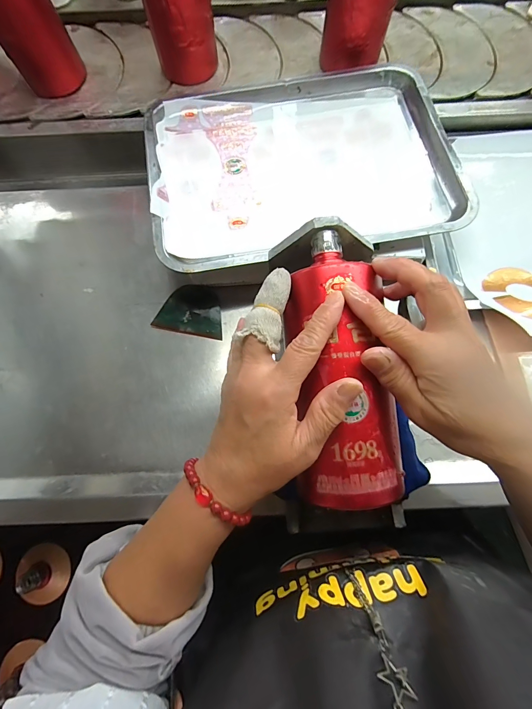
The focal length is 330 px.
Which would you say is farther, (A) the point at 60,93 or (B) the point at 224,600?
(A) the point at 60,93

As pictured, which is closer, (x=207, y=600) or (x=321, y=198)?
(x=207, y=600)

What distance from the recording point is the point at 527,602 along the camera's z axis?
0.690 feet

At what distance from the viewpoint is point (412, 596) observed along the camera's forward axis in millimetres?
219

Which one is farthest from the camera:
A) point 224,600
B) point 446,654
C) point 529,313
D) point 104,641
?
point 529,313

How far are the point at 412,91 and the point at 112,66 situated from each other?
424 mm

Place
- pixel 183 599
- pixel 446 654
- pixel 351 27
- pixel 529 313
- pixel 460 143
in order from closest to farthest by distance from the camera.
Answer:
1. pixel 446 654
2. pixel 183 599
3. pixel 529 313
4. pixel 351 27
5. pixel 460 143

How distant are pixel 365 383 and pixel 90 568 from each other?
251mm

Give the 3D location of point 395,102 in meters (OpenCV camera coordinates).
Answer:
(0.165, -0.322, 0.415)

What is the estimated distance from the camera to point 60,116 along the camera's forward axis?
0.447m

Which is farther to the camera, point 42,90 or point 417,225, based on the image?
point 42,90

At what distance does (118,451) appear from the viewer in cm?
34.7

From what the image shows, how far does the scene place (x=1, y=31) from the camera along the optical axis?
399 mm

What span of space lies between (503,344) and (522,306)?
0.146ft

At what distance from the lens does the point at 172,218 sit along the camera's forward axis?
357 mm

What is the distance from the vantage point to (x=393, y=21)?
491mm

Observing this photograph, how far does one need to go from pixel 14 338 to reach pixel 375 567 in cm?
55.3

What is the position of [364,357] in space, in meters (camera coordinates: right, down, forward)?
(0.066, 0.002, 0.217)

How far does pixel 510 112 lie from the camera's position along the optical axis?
0.440 meters

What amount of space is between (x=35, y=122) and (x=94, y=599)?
56.3cm

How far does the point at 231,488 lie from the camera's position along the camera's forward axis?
0.220m

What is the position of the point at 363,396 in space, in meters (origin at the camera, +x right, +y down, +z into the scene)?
(0.069, 0.029, 0.228)

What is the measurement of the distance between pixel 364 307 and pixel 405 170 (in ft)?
0.899
